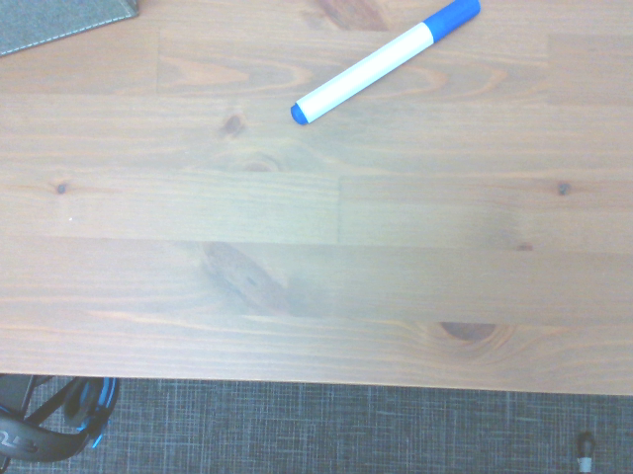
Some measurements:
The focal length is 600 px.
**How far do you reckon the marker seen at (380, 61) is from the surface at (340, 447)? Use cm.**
87.5

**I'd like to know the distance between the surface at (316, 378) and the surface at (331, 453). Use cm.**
77.9

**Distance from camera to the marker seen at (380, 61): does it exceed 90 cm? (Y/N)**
N

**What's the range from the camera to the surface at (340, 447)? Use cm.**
108.9

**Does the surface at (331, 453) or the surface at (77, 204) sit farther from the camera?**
surface at (331, 453)

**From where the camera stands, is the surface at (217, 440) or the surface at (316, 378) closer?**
surface at (316, 378)

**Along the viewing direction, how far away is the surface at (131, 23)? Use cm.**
39.1

